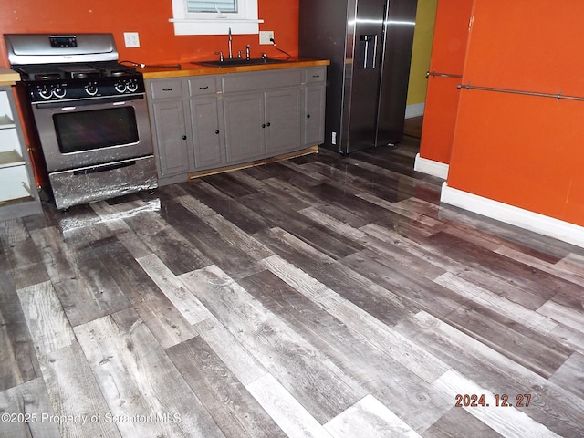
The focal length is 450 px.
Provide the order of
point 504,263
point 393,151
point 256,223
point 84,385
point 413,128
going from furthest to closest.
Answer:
point 413,128
point 393,151
point 256,223
point 504,263
point 84,385

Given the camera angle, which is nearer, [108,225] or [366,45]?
[108,225]

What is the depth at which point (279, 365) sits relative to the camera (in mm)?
1868

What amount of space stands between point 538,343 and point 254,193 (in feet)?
7.56

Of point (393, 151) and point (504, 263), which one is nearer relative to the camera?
point (504, 263)

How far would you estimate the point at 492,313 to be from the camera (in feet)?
7.23

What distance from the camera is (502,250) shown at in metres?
2.80

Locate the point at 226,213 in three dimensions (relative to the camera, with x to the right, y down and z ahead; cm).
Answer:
(-48, -4, 328)

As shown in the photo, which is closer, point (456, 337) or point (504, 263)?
point (456, 337)

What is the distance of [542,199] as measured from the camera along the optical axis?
297cm

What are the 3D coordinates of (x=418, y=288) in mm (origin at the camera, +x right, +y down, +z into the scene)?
(676, 374, 2396)

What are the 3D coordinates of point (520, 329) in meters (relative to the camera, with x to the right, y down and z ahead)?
(1.07, 0.52, 2.09)

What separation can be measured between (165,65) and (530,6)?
2770 mm

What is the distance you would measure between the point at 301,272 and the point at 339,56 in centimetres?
259

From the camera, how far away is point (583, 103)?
2.64m

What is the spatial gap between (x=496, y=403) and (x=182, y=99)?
3.02 metres

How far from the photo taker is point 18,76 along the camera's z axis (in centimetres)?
286

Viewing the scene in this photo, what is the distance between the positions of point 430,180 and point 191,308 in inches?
102

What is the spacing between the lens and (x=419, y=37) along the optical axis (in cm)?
562

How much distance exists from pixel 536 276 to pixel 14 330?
8.83ft

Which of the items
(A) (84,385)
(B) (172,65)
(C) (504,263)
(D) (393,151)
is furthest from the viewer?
(D) (393,151)

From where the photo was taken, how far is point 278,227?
3082 mm

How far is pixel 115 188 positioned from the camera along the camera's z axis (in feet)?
11.3
